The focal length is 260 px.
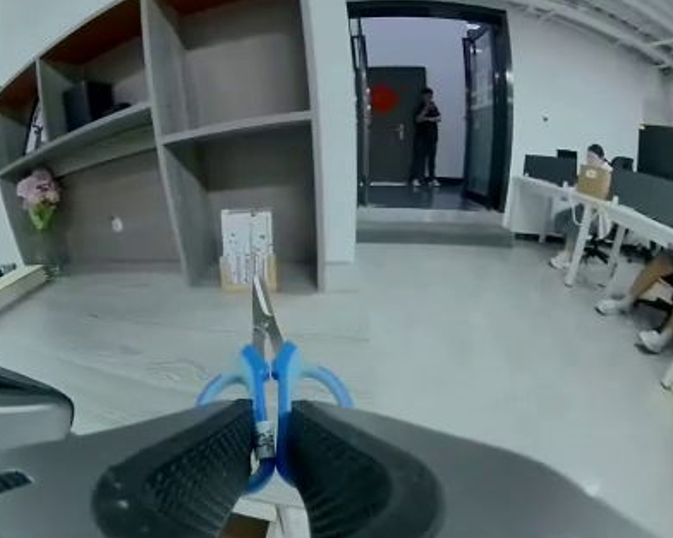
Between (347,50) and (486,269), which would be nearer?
(347,50)

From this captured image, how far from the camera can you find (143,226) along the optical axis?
52.5cm

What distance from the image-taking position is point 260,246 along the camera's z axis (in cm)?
42.8

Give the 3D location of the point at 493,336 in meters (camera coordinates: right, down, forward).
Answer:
(0.922, 0.372, 1.444)

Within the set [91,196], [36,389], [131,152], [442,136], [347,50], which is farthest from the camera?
[442,136]

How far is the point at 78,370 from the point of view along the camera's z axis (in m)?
0.217

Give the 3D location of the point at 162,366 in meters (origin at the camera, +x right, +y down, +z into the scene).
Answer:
(-0.204, 0.120, 0.253)

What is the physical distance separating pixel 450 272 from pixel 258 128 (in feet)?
7.015

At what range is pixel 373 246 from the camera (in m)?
2.741

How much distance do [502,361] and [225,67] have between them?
1.600m

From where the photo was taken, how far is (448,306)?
172.0 centimetres

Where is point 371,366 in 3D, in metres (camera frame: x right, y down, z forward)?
(0.042, 0.109, 0.286)

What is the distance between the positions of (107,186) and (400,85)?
4.818 metres

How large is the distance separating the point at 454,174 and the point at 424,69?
176.2cm

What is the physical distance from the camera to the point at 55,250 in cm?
48.8

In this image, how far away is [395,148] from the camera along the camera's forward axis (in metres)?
4.432

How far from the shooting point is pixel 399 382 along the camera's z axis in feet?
3.725

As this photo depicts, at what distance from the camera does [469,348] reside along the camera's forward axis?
135.1 cm

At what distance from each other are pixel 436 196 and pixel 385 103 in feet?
6.245

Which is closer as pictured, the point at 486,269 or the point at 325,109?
the point at 325,109

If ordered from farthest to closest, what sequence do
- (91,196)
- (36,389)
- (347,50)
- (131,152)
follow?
1. (91,196)
2. (131,152)
3. (347,50)
4. (36,389)

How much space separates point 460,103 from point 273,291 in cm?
419.2

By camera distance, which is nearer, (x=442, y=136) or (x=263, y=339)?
(x=263, y=339)
